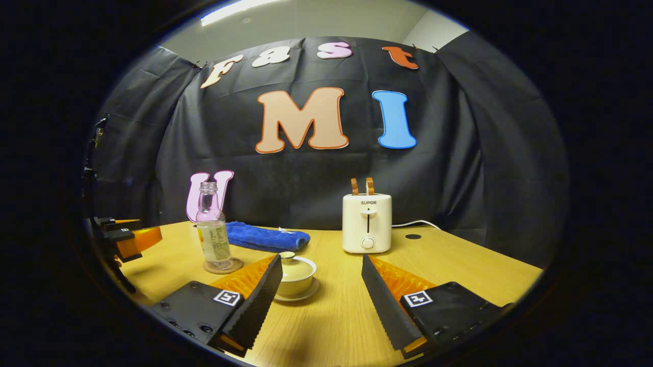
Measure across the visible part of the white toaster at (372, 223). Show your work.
True span ≈ 13.3 cm
Edge pixels: (342, 223), (391, 223)
Apparent span = 391 - 342 = 49 px
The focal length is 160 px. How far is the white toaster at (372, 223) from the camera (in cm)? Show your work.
Distance from the camera = focal length × true span / apparent span = 160 × 13.3 / 49 = 43.4 cm
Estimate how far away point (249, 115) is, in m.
0.675
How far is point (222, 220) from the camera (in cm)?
28.3
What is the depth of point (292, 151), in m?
0.681
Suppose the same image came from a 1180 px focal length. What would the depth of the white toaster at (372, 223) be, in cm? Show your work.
Distance from the camera = focal length × true span / apparent span = 1180 × 13.3 / 49 = 320.3 cm
